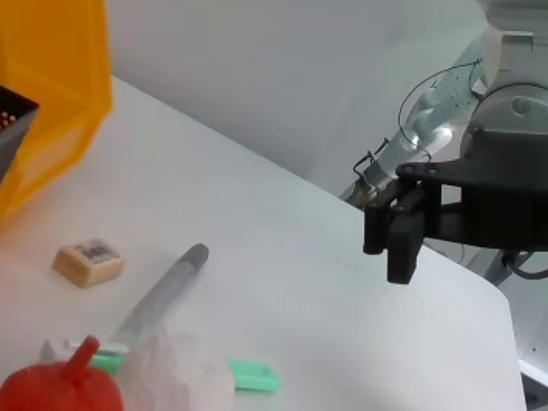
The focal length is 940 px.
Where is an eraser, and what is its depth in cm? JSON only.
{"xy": [90, 263], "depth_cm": 48.5}
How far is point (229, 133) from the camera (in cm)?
87.5
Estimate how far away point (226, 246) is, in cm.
61.9
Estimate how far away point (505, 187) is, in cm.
43.7
